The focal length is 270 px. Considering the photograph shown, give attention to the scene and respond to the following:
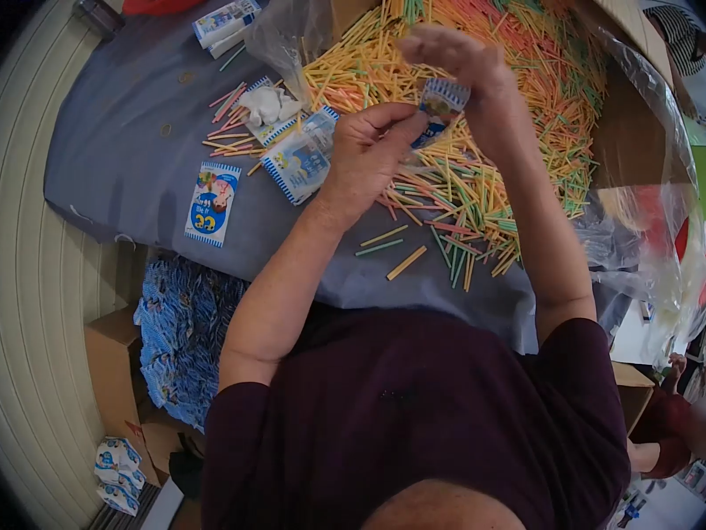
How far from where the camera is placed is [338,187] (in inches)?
8.65

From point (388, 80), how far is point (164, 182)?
33.8 centimetres

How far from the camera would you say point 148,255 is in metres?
0.574

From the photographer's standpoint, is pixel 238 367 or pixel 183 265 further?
pixel 183 265

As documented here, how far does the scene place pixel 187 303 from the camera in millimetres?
513

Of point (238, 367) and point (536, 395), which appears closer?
point (536, 395)

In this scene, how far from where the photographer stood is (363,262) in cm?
33.8

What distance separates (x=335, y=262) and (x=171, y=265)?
414 mm

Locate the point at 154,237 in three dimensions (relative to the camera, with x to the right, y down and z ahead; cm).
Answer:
(-29.1, -4.0, 32.0)

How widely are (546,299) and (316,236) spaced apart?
276mm

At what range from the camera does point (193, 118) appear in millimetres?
305

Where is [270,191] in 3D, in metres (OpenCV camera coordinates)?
(-0.105, -0.092, 0.325)

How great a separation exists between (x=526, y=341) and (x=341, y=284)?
1.005 feet

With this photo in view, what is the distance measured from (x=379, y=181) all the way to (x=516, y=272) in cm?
26.7

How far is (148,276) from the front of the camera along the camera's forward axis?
49.6cm

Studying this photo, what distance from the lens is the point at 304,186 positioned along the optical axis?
1.010 ft

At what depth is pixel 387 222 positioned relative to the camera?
334 mm

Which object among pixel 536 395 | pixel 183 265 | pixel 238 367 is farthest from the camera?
pixel 183 265

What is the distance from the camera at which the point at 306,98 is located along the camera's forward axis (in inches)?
11.45

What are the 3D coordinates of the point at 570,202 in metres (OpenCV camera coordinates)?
(0.357, -0.105, 0.336)

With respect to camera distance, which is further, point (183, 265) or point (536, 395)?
point (183, 265)

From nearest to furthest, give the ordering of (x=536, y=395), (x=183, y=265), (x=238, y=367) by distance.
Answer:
1. (x=536, y=395)
2. (x=238, y=367)
3. (x=183, y=265)

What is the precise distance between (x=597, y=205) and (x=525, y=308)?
0.815 feet
